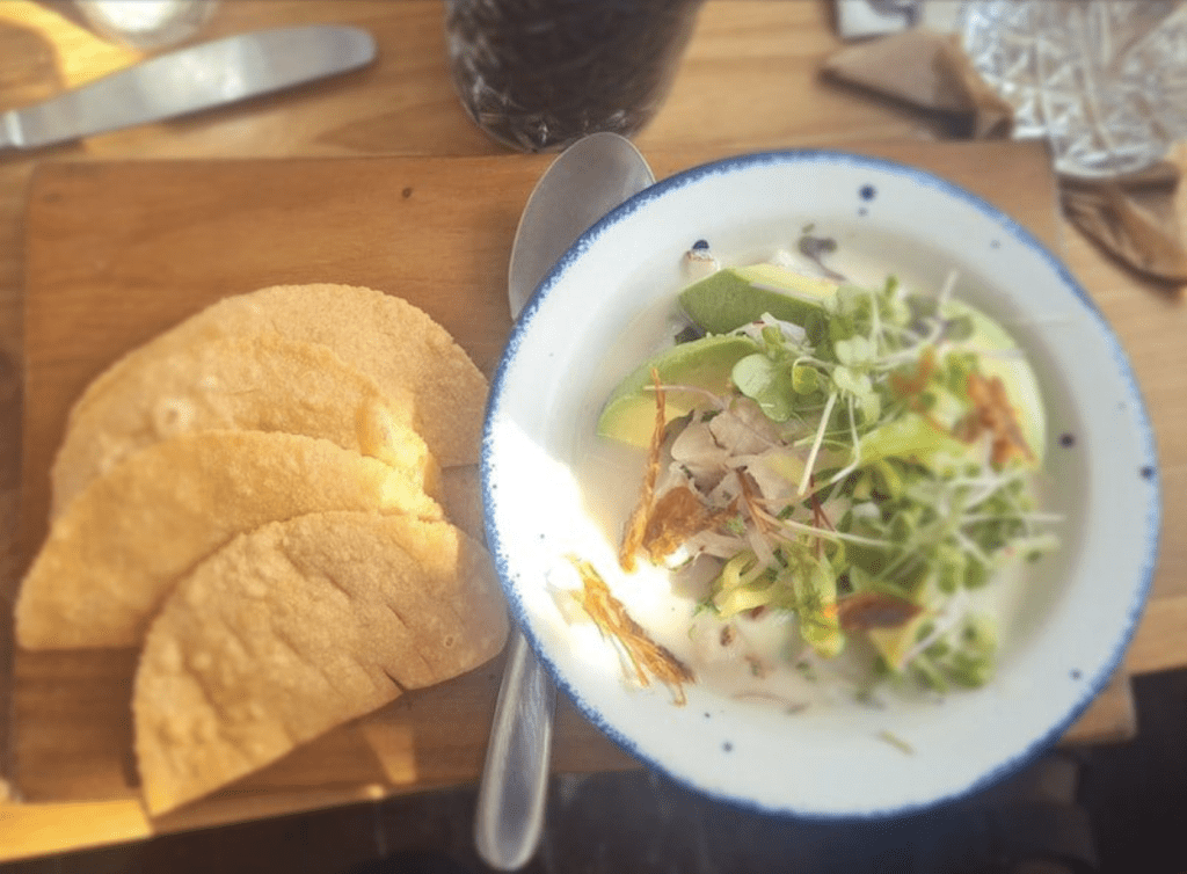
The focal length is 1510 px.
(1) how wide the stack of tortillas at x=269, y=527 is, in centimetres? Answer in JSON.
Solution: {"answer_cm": 13.5}
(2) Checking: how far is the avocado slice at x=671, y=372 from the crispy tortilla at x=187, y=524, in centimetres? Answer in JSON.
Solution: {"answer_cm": 14.2}
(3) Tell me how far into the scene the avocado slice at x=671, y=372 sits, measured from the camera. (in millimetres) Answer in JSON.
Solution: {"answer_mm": 407}
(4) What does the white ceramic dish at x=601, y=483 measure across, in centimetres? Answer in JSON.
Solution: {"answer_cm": 18.5}
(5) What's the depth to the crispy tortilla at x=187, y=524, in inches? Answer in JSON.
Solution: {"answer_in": 16.6}
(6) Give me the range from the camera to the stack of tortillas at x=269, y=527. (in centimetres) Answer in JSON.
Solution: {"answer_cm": 42.1}
